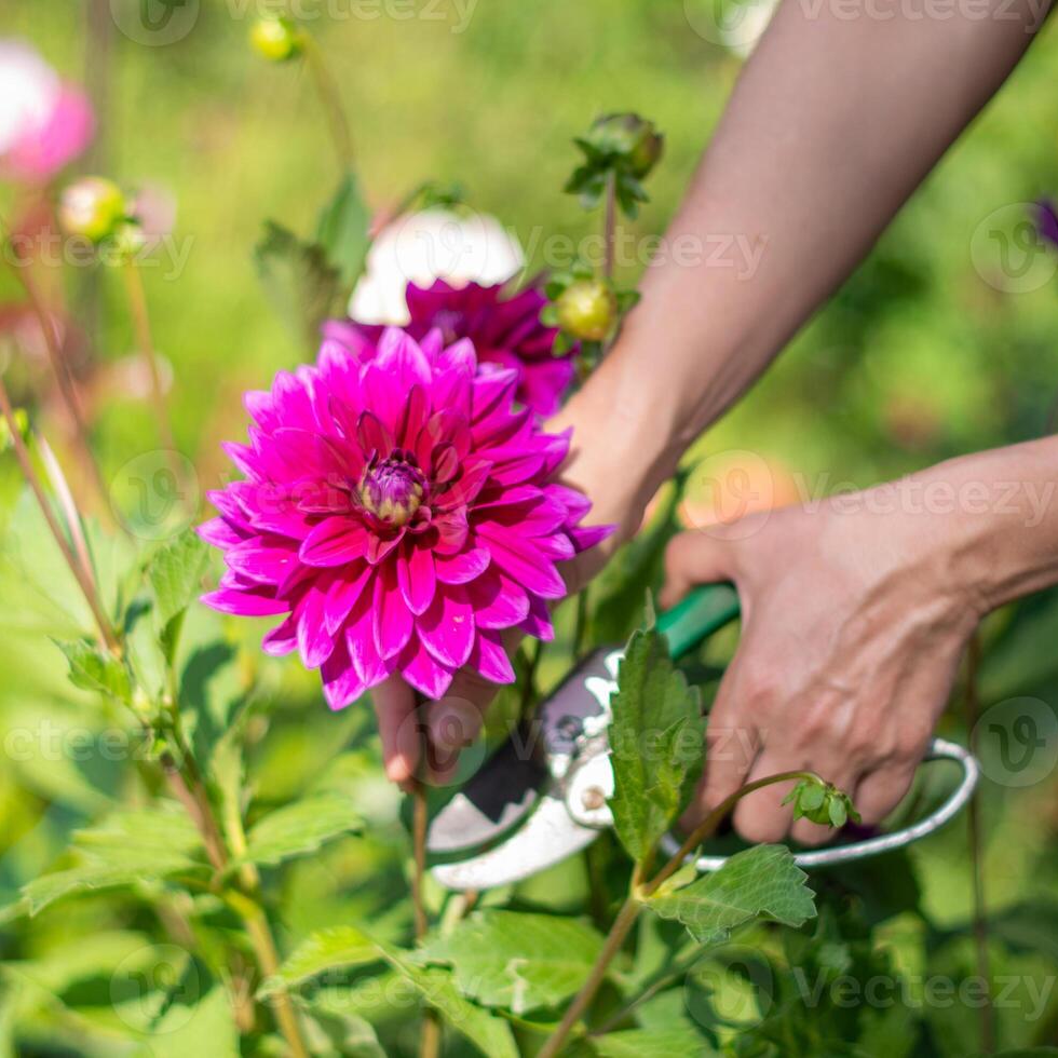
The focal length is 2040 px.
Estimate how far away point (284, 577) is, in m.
0.651
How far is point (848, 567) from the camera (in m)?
0.732
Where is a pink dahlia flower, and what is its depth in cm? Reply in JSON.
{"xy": [397, 517], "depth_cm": 65.7}
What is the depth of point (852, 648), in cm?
73.3
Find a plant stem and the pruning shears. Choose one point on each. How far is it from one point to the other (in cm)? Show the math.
Plant stem: pixel (25, 457), depth: about 71.9 cm
Pruning shears: pixel (580, 780), depth: about 74.5 cm
Gap across the image: about 22.9 cm
Depth gap = 74.5 - 71.9 = 2.6 cm
Total distance = sqrt(gap across the image^2 + depth gap^2) = sqrt(22.9^2 + 2.6^2) = 23.0 cm
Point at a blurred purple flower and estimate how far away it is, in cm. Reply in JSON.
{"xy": [486, 330], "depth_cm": 75.8}
